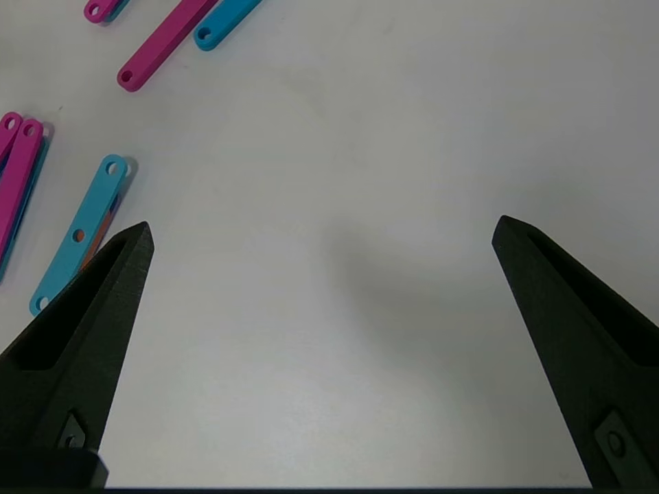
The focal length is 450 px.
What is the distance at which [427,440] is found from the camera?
0.760 ft

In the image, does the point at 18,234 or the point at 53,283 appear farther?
the point at 18,234

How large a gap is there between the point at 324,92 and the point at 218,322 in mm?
158

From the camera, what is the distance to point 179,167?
0.956 ft

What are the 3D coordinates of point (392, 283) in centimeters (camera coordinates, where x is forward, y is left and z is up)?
(25.2, -3.4, -2.0)

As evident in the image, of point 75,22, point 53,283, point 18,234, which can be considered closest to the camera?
point 53,283

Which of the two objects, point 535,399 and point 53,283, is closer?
point 535,399

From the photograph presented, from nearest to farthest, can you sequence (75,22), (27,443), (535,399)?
(27,443)
(535,399)
(75,22)

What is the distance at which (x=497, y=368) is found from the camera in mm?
234

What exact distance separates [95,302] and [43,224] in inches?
10.43

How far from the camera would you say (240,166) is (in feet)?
0.932

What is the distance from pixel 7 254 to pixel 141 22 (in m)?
0.197

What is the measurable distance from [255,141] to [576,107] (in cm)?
18.5

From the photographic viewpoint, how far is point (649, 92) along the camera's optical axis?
253 millimetres

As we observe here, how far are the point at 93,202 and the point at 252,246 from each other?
11.4 cm

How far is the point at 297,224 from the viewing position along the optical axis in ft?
0.883

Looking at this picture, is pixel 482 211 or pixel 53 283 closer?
pixel 482 211

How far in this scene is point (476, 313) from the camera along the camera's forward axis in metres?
0.242

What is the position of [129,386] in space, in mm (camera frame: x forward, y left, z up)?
(264, 124, -86)

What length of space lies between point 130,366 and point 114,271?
19.7cm

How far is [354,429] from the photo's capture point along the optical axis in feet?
0.781

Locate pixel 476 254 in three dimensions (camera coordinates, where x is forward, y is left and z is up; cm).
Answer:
(24.9, -7.8, -0.4)

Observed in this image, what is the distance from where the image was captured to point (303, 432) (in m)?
0.242
